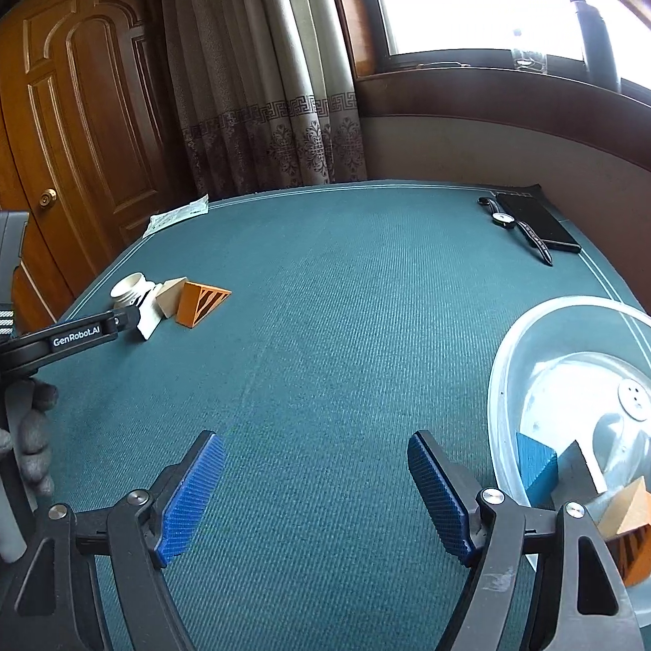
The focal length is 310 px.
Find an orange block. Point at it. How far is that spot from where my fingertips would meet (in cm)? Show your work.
Where the fingertips would meet: pixel (320, 437), depth ≈ 12.9 cm
Orange block: pixel (197, 299), depth ≈ 26.8 cm
Ahead = object depth - fingertip depth = 26.8 - 12.9 = 13.9 cm
Right of the fingertips ≈ -11.3 cm
Down from the fingertips ≈ -8.6 cm
Distance = sqrt(ahead^2 + right^2 + down^2) = sqrt(13.9^2 + (-11.3)^2 + (-8.6)^2) = 19.9 cm
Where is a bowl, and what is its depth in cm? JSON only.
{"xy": [570, 351], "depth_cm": 17.3}
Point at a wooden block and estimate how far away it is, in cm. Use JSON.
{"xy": [536, 457], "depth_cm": 10.6}
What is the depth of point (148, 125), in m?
0.758
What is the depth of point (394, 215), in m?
0.366
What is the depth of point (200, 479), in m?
0.090
